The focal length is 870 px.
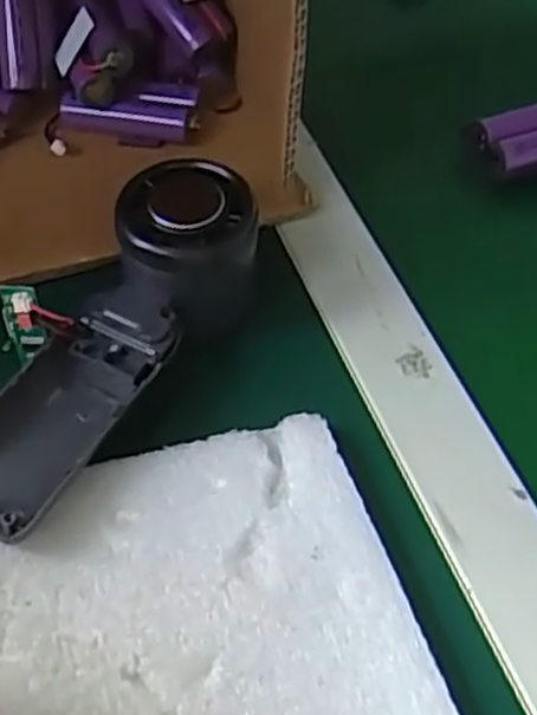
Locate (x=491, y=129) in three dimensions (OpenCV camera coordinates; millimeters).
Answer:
(111, -115, 443)

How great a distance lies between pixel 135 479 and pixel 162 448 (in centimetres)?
1.6

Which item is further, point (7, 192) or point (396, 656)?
point (7, 192)

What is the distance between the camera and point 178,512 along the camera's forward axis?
303 millimetres

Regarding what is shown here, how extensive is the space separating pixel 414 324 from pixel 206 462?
115mm

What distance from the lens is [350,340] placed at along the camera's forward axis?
0.37m

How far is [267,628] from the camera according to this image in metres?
0.28

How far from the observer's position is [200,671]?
27.0 cm

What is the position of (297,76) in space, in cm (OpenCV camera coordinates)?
(1.2, -11.5, 35.4)

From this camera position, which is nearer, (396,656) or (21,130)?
(396,656)

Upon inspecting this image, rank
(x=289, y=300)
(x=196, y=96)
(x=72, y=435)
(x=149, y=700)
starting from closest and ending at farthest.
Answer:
1. (x=149, y=700)
2. (x=72, y=435)
3. (x=289, y=300)
4. (x=196, y=96)

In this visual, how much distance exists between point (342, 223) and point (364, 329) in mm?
67

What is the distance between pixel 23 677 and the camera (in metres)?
0.26

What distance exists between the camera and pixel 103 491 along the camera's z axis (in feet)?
1.00

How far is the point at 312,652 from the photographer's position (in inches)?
10.81

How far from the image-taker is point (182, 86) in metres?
0.43

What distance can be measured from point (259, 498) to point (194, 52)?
24.0 cm

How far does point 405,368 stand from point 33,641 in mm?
180

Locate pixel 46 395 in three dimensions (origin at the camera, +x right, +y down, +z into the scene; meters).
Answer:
(-0.084, 0.014, 0.324)

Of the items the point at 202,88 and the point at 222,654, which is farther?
the point at 202,88

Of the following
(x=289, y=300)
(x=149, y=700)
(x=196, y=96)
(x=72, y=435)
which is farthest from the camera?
(x=196, y=96)

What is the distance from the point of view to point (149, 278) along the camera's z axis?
0.33 m

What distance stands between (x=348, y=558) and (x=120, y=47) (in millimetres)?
257
